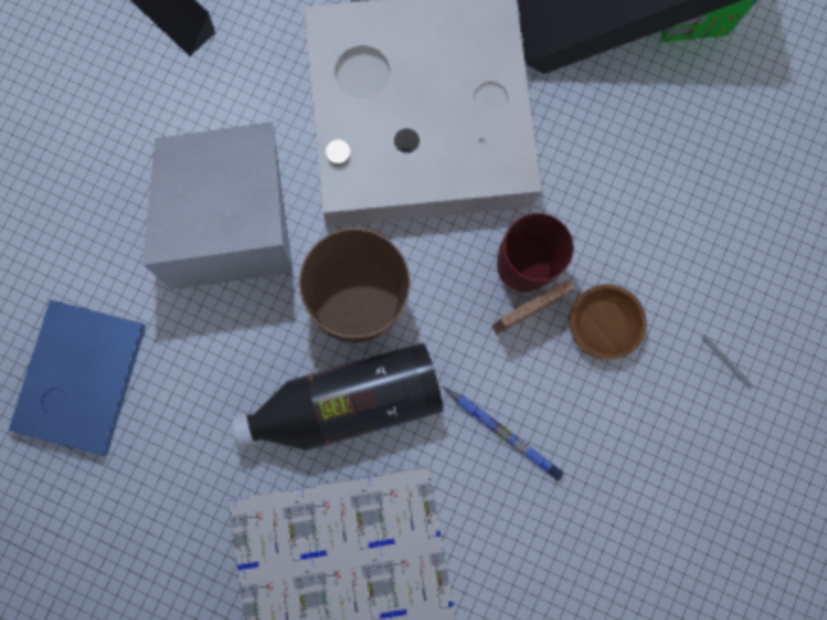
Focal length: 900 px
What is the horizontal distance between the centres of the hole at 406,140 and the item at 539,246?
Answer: Approximately 0.16 metres
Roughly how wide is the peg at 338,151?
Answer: Approximately 0.02 metres
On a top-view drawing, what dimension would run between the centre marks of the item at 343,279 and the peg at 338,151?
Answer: Approximately 0.13 metres
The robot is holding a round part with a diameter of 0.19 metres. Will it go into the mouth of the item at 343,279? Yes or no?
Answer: No
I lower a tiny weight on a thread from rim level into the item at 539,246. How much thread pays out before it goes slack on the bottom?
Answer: Approximately 0.08 metres
